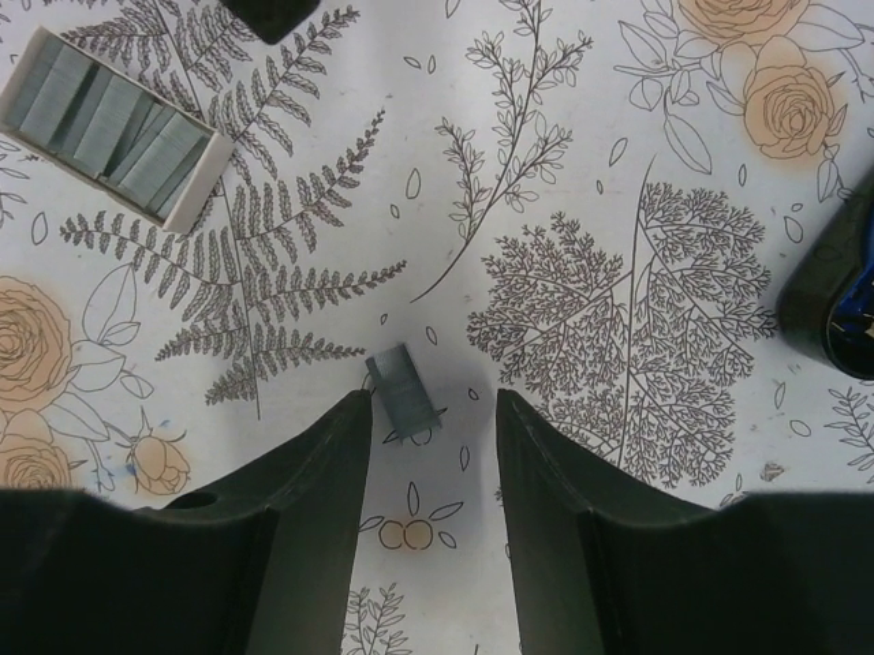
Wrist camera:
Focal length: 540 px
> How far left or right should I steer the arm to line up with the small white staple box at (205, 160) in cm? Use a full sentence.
Lining my fingers up with the small white staple box at (205, 160) takes a sideways move of 6.0 cm left.
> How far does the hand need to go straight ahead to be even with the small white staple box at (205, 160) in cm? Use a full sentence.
Along the gripper's pointing direction, the small white staple box at (205, 160) lies ahead of the fingertips by 4.4 cm.
